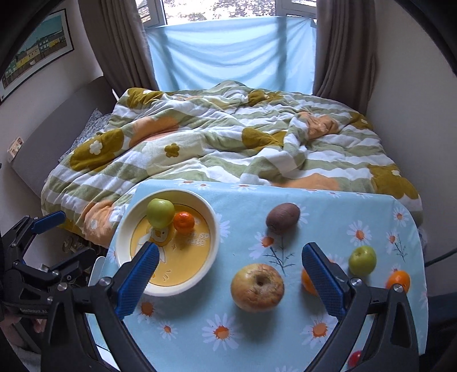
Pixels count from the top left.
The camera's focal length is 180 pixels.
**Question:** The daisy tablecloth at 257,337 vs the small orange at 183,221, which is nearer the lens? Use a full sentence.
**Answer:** Depth-wise, of the daisy tablecloth at 257,337 and the small orange at 183,221, the nearer is the daisy tablecloth.

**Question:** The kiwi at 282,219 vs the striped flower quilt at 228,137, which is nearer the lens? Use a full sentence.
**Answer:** Depth-wise, of the kiwi at 282,219 and the striped flower quilt at 228,137, the nearer is the kiwi.

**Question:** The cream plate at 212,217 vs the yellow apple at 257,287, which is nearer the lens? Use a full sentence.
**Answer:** Depth-wise, of the cream plate at 212,217 and the yellow apple at 257,287, the nearer is the yellow apple.

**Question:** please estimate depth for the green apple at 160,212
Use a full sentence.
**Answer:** The green apple at 160,212 sits 28.8 cm from the camera.

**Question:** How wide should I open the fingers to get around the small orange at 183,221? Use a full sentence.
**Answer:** The small orange at 183,221 has a width of 3.8 cm.

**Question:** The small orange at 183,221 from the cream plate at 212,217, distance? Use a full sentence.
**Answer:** The actual distance between the small orange at 183,221 and the cream plate at 212,217 is close to 5.0 cm.

